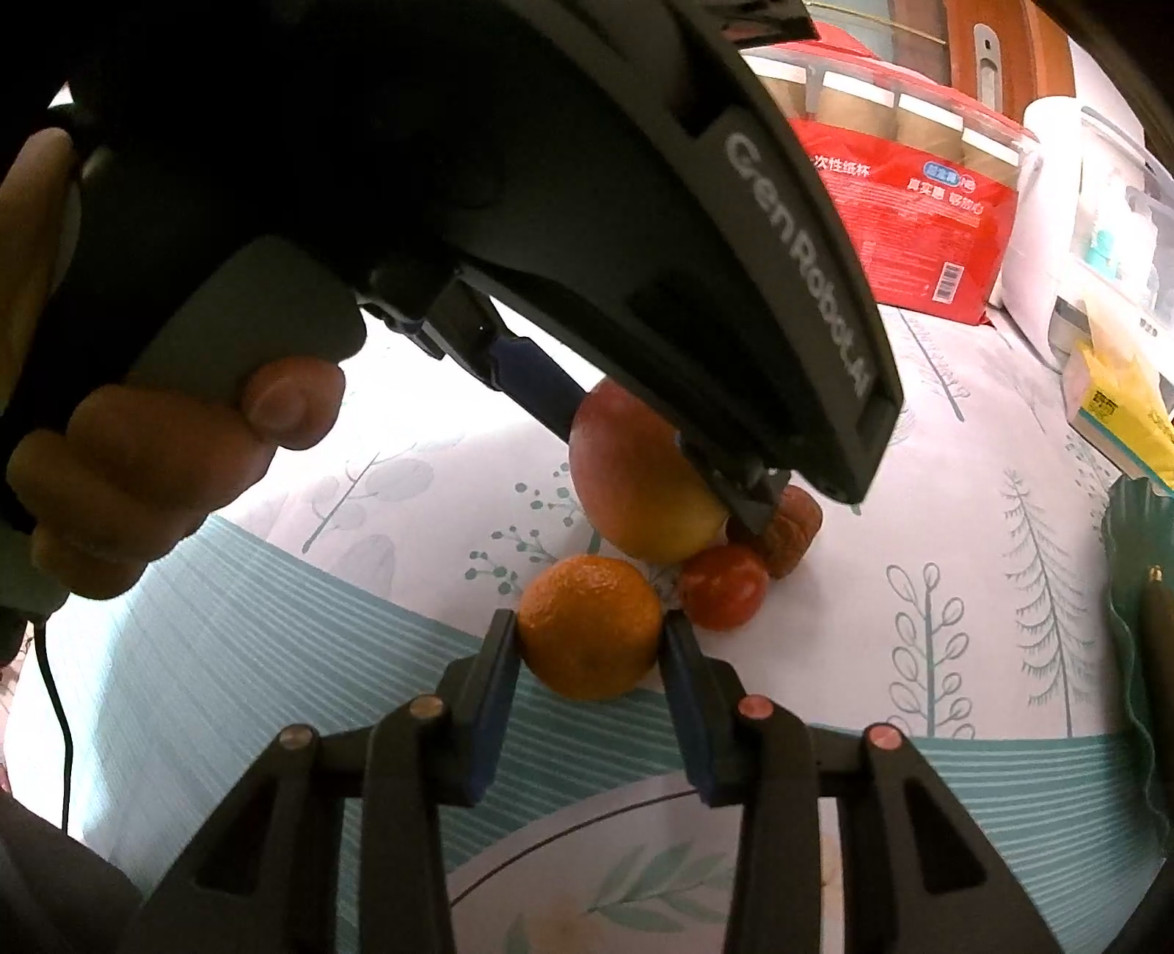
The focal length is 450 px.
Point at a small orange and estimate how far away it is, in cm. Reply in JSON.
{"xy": [588, 617], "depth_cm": 10.6}
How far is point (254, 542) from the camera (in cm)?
18.2
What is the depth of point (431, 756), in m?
0.068
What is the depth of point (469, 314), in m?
0.114
